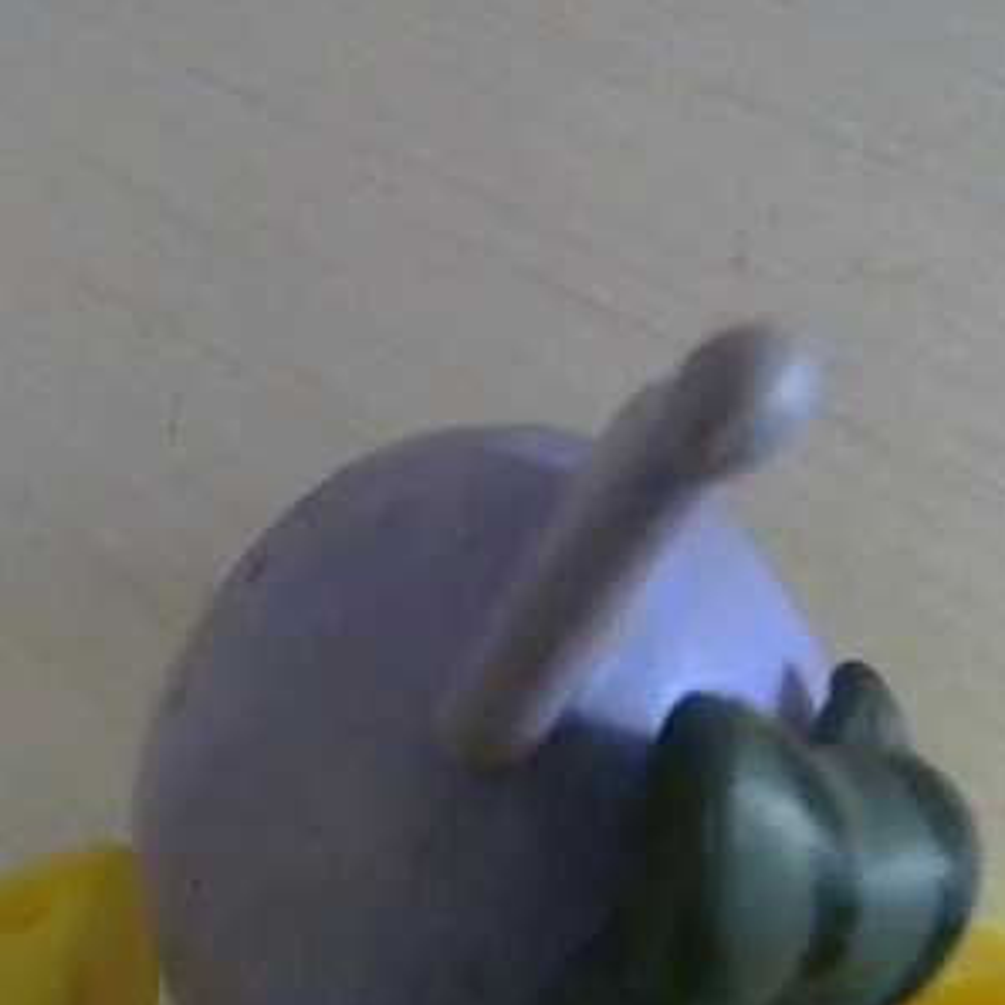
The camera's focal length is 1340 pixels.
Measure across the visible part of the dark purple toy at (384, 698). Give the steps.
Physical span ≈ 2.8 cm
Opposite edges: (237, 570), (609, 895)
Span in pixels = √((609 - 237)² + (895 - 570)²) = 494 px
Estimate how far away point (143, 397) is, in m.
0.124
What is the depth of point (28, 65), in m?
0.140
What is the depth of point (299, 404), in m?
0.118
